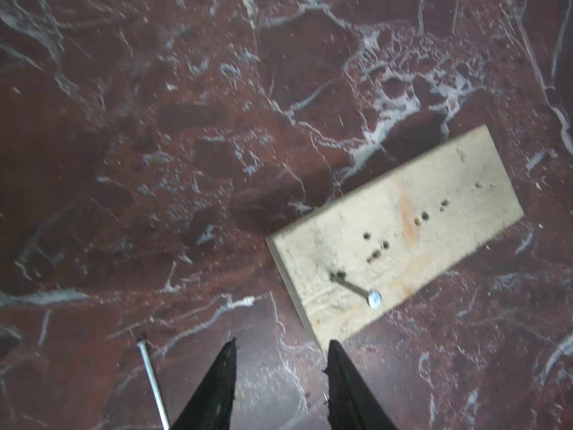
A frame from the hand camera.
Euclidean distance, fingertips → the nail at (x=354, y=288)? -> 2.3 in.
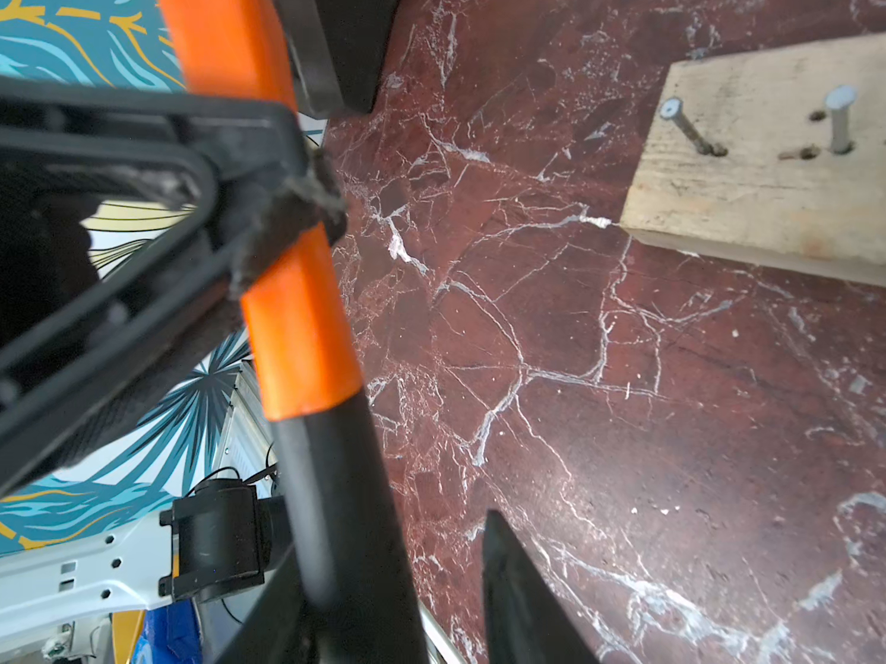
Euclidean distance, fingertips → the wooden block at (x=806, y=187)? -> 7.7 in.
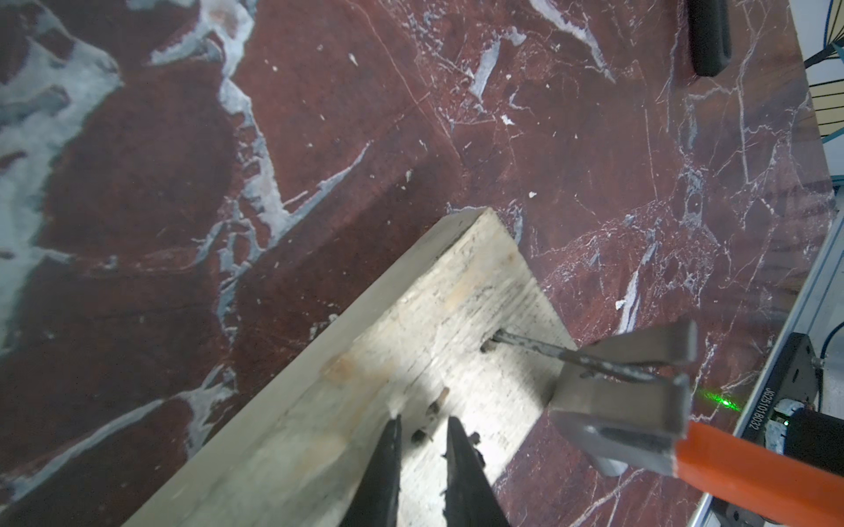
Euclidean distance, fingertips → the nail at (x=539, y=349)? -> 2.0 in.
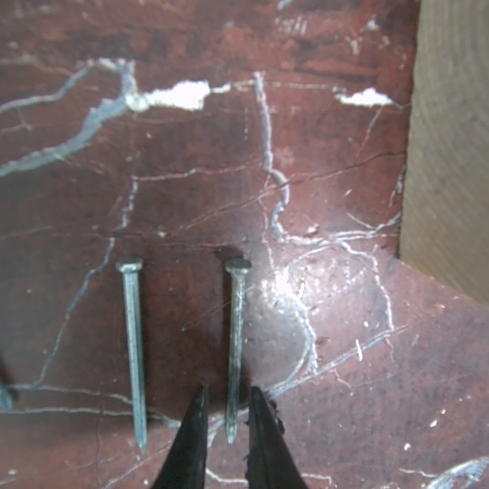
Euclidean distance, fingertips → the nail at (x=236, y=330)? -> 1.0 in.
